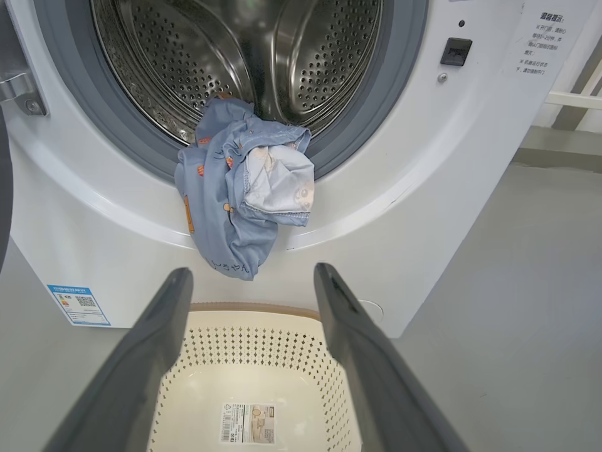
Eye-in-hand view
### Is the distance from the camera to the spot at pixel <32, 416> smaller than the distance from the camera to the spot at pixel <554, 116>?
Yes.

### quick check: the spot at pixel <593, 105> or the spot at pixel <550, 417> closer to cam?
The spot at pixel <550, 417>.

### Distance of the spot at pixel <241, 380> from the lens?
454 mm.

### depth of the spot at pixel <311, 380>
464 mm.

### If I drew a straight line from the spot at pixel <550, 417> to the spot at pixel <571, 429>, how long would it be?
30 mm.

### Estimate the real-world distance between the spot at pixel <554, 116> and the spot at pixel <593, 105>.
144 mm.

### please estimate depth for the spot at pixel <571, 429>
473 mm.

